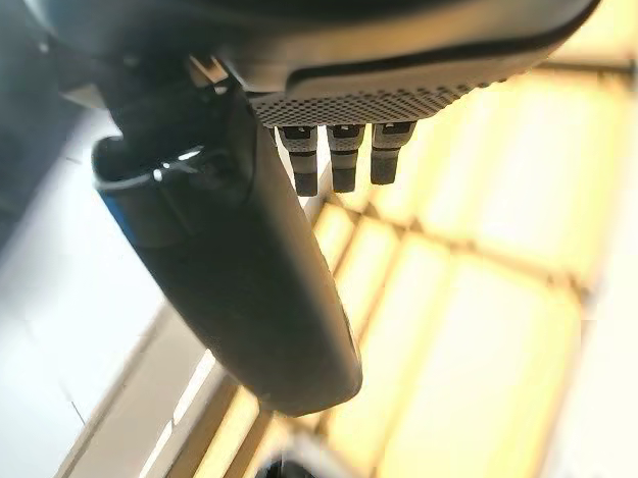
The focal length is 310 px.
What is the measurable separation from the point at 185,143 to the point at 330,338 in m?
0.06

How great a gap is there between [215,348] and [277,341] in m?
0.01

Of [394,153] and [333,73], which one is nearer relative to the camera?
[333,73]

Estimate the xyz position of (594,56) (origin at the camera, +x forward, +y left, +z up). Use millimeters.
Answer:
(1077, -951, 630)

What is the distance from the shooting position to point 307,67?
53mm

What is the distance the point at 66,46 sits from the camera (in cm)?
4.3

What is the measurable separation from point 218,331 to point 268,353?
0.01 metres

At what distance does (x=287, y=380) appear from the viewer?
83mm

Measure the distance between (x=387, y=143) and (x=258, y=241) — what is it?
10.1 centimetres

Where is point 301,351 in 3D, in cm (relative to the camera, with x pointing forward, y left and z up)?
(7.7, 0.4, -2.9)

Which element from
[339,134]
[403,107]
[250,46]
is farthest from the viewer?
[339,134]

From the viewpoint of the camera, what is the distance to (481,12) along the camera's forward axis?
1.76 inches

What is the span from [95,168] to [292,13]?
39 mm

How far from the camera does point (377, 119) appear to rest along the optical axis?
3.30 inches

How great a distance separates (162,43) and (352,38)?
0.088 feet

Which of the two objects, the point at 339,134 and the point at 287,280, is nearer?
the point at 287,280

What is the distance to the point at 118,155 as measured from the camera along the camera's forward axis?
5.0 centimetres

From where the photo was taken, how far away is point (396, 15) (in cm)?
4.4

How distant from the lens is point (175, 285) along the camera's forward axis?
6.0cm

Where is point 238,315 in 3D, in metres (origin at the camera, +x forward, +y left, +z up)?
(0.065, 0.017, -0.016)

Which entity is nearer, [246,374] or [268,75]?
[268,75]

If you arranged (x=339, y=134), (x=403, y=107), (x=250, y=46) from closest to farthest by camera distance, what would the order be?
1. (x=250, y=46)
2. (x=403, y=107)
3. (x=339, y=134)

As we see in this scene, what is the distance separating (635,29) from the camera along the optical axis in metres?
1.05
